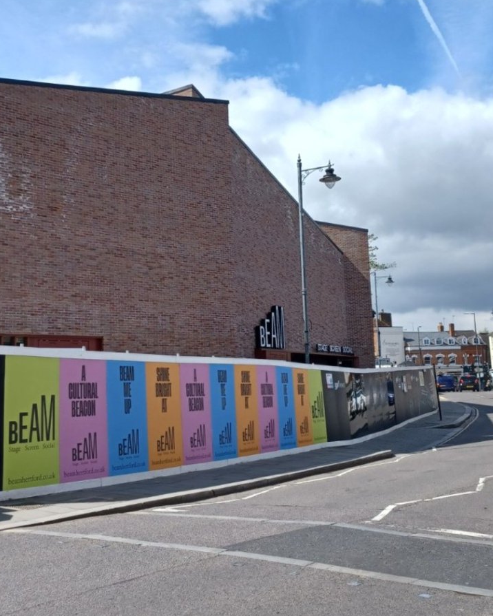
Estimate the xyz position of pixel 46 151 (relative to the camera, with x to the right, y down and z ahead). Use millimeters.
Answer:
(-5967, -4688, 22191)

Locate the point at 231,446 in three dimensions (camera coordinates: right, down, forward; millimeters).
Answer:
(-370, 3328, 17769)

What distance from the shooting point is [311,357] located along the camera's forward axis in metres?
37.1

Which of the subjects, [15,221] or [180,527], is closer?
[180,527]

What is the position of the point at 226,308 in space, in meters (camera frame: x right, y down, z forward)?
(-0.69, 0.02, 25.33)

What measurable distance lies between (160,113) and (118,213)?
3.99 meters

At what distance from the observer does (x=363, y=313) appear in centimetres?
4222

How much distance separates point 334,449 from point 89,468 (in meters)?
9.11

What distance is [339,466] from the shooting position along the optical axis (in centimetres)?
1732

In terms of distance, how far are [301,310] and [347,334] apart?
759cm

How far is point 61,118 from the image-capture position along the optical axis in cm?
2264

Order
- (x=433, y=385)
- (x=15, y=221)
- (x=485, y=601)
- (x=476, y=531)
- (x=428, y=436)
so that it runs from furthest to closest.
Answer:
(x=433, y=385), (x=428, y=436), (x=15, y=221), (x=476, y=531), (x=485, y=601)

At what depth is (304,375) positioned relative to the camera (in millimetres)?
21529

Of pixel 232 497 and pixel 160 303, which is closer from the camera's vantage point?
pixel 232 497

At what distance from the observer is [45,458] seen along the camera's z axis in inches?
512

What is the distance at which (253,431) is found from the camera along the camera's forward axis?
18.7 m

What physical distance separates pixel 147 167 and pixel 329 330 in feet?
55.1

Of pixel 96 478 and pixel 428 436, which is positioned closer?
pixel 96 478

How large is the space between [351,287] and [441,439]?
19.1 m

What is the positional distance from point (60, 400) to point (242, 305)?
13961 mm

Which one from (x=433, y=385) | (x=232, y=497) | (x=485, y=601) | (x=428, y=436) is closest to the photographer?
(x=485, y=601)

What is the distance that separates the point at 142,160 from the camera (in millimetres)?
24174

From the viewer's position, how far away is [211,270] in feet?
82.6
